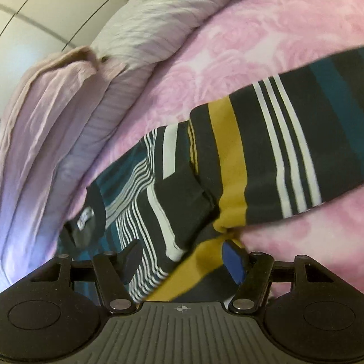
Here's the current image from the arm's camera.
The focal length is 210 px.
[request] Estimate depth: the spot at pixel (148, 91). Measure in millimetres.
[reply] 399 millimetres
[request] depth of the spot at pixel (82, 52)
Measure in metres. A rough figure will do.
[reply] 0.31 metres
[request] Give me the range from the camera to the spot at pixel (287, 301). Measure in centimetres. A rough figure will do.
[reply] 5 centimetres
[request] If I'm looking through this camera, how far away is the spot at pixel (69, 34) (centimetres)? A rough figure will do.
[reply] 118 centimetres
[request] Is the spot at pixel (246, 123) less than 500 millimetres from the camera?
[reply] yes
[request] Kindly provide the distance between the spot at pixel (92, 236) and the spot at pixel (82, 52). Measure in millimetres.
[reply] 354 millimetres
